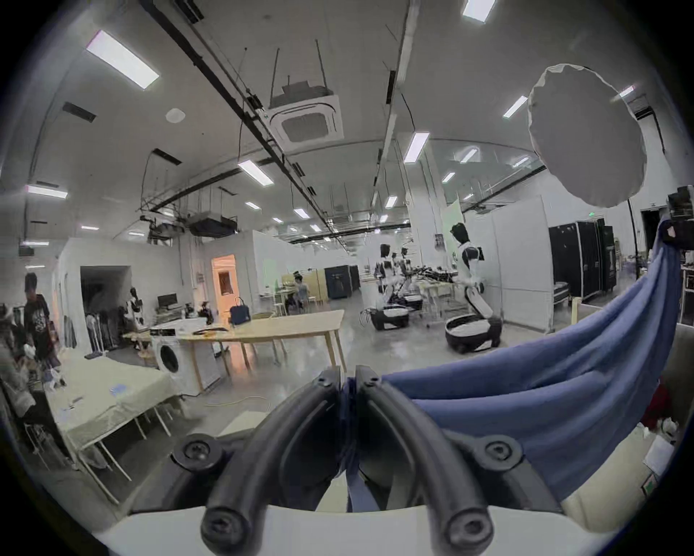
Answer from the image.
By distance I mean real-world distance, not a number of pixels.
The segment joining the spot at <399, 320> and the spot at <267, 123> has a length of 12.2 ft.
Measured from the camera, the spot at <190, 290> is 19.3 ft away.
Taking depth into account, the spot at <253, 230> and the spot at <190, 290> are 10.4 ft apart.
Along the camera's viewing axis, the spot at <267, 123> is 6.8 ft out.
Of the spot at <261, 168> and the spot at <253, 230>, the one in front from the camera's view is the spot at <261, 168>.
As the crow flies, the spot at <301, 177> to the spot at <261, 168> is 13.5 ft.
